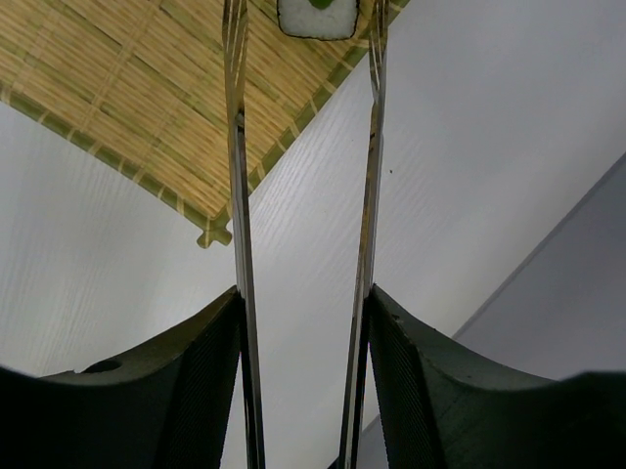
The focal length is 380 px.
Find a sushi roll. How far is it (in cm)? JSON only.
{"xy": [327, 20], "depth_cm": 19.3}
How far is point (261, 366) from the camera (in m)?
0.36
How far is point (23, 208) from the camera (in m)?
0.26
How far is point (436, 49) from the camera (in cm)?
23.2
